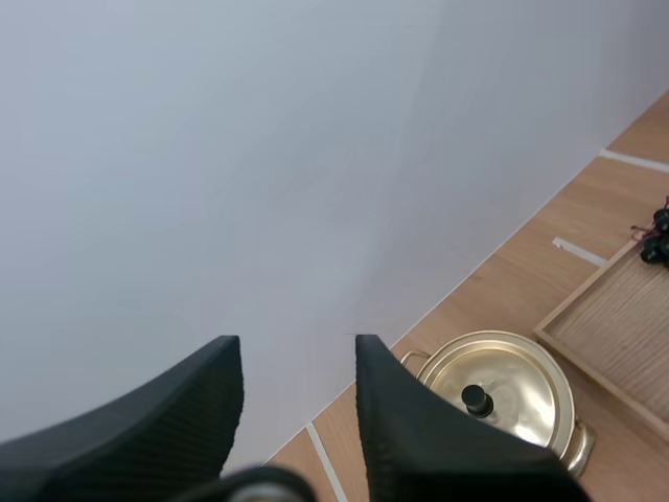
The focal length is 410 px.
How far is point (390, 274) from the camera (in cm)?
56.1
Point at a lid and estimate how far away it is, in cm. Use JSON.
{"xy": [496, 375], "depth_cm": 38.5}
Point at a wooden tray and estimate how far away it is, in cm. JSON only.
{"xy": [609, 328], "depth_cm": 40.6}
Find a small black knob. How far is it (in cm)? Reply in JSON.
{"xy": [477, 402], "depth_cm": 36.0}
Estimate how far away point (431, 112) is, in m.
0.471
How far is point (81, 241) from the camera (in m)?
0.336
